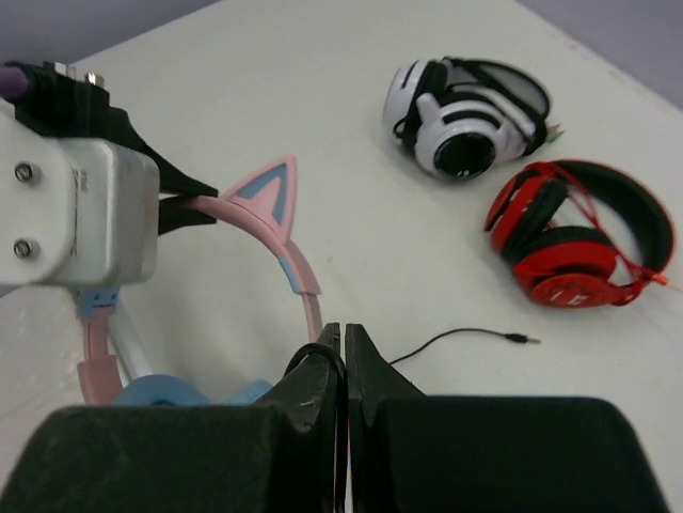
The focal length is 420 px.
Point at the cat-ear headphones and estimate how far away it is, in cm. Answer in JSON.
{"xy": [440, 112], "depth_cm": 42.1}
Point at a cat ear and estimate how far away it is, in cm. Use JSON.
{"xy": [267, 192], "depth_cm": 25.6}
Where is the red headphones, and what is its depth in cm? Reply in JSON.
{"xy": [566, 264], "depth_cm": 35.7}
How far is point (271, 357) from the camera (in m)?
0.407
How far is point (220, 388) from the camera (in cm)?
39.6
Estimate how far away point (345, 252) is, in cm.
45.5
